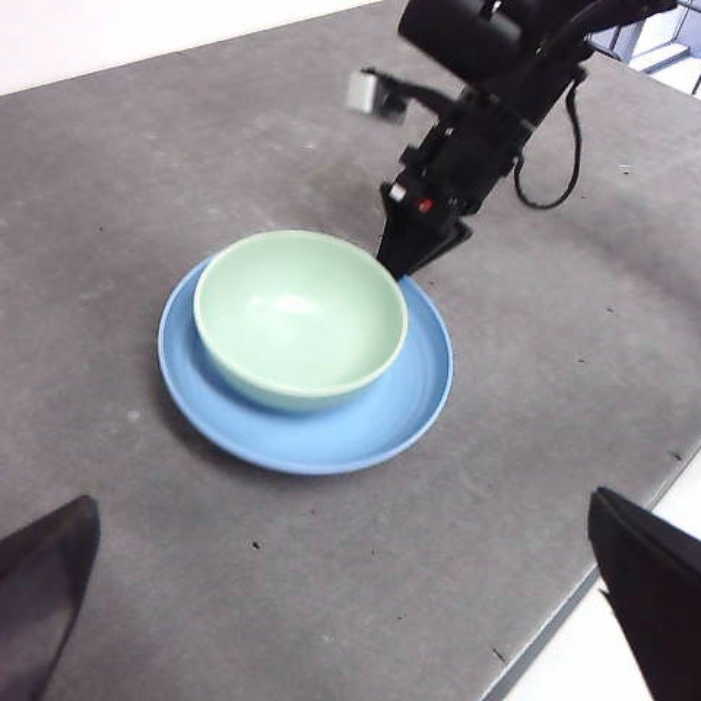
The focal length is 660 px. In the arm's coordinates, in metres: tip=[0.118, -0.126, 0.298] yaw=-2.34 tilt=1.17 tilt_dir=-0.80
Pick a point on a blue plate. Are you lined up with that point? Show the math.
Blue plate: at (365, 424)
Going straight down, the gripper lands: below the picture
Offset right in the picture ≈ 0.030 m
Offset up in the picture ≈ 0.239 m
Picture right, in the arm's axes = (cos(yaw), sin(yaw)) = (cos(-2.34), sin(-2.34)) = (-0.696, -0.718)
Picture up, in the arm's axes = (-sin(yaw), cos(yaw)) = (0.718, -0.696)
Move = offset right · picture right + offset up · picture up = 0.030 · (-0.696, -0.718) + 0.239 · (0.718, -0.696) = (0.151, -0.188) m
New position = tip + move = (0.118, -0.126) + (0.151, -0.188) = (0.269, -0.314) m
Length of the move = √(0.151² + (-0.188)²) = 0.241 m
Lined up (within 0.02 m)? 0.241 ≥ 0.02, so no
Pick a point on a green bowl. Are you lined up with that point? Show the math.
Green bowl: at (300, 313)
Going straight down, the gripper lands: below the picture
Offset right in the picture ≈ -0.022 m
Offset up in the picture ≈ 0.323 m
Picture right, in the arm's axes = (cos(yaw), sin(yaw)) = (cos(-2.34), sin(-2.34)) = (-0.696, -0.718)
Picture up, in the arm's axes = (-sin(yaw), cos(yaw)) = (0.718, -0.696)
Move = offset right · picture right + offset up · picture up = -0.022 · (-0.696, -0.718) + 0.323 · (0.718, -0.696) = (0.247, -0.209) m
New position = tip + move = (0.118, -0.126) + (0.247, -0.209) = (0.365, -0.335) m
Length of the move = √(0.247² + (-0.209)²) = 0.324 m
Lined up (within 0.02 m)? 0.324 ≥ 0.02, so no
